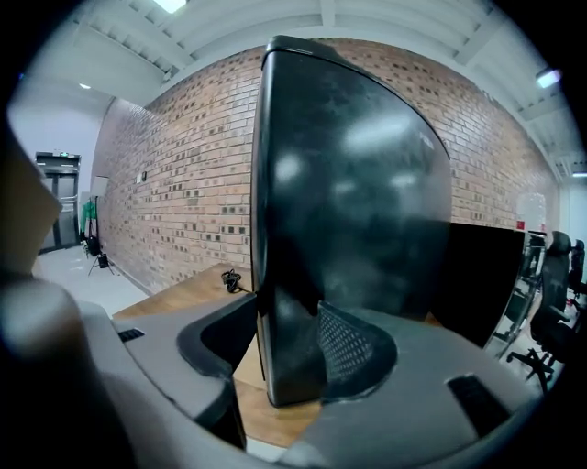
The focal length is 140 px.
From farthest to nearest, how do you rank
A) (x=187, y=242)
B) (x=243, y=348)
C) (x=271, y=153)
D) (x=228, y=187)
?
1. (x=187, y=242)
2. (x=228, y=187)
3. (x=271, y=153)
4. (x=243, y=348)

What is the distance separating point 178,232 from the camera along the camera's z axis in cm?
92.1

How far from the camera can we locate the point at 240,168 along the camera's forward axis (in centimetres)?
76.0

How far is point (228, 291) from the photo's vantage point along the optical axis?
49.2 cm

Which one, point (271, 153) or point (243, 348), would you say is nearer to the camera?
point (243, 348)

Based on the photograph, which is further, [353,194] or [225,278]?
[225,278]

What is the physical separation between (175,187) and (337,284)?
1274mm

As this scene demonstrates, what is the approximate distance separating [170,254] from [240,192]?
905 millimetres

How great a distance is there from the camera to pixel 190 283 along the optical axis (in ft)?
1.671

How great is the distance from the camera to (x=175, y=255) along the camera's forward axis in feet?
3.153

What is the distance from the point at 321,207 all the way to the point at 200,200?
0.994m

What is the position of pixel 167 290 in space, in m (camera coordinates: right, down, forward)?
(-0.501, 0.255, 0.421)

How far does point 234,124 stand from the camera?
0.732 metres

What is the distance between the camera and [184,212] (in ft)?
2.897

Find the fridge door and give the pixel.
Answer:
(348,229)

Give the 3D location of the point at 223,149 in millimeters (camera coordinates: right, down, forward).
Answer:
(-433, -503, 766)

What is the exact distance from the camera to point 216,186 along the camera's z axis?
2.640 feet

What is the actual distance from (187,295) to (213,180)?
690mm
